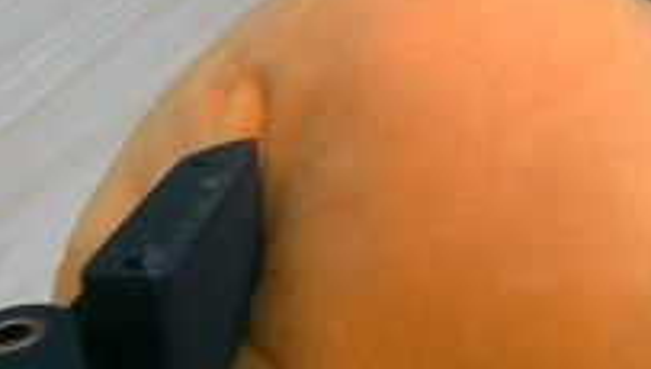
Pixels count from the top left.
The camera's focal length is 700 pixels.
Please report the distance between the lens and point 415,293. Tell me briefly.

About 8.1 cm.

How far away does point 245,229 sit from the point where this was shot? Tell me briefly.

9.0 cm, roughly.

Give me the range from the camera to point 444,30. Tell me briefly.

Around 9.4 cm.

